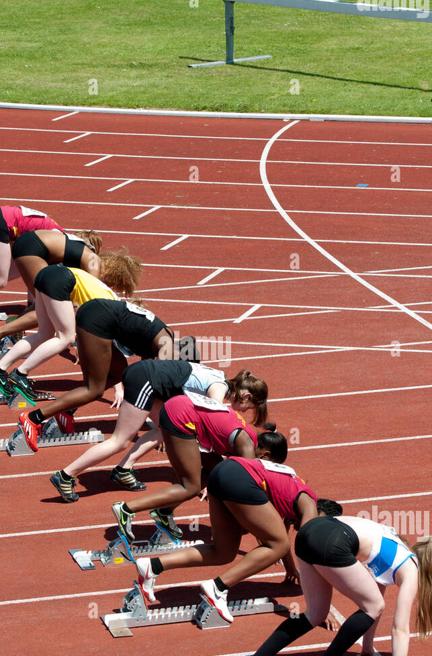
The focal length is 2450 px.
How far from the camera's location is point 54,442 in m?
19.9

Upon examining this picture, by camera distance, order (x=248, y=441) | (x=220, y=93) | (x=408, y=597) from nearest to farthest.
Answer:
(x=408, y=597)
(x=248, y=441)
(x=220, y=93)

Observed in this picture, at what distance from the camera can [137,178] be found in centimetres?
3586

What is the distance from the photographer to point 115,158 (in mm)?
37928

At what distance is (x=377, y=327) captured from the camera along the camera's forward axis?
80.8ft

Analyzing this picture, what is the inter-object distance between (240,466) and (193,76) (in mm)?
34902

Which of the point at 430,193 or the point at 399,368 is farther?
the point at 430,193

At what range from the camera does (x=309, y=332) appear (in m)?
24.5

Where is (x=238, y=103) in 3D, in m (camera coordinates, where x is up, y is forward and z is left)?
(4.02, 44.04, -0.41)

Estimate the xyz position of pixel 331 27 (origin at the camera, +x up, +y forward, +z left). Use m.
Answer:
(7.03, 57.63, -2.70)

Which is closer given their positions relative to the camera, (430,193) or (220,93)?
(430,193)

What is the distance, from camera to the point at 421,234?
30.3 m

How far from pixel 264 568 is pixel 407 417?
649 centimetres

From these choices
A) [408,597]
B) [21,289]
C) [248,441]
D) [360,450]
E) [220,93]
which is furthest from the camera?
[220,93]

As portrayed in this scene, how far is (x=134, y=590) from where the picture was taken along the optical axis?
14.8 meters

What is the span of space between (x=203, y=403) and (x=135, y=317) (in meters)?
2.58

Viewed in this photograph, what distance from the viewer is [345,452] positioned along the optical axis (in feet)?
63.0

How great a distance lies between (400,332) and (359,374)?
210cm

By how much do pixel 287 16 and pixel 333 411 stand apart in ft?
134

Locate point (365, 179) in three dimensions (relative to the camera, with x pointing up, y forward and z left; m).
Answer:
(2.11, 34.95, -2.12)

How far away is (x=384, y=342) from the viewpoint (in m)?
23.9

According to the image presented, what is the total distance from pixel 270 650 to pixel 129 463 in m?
4.86

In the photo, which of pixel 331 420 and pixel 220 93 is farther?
pixel 220 93
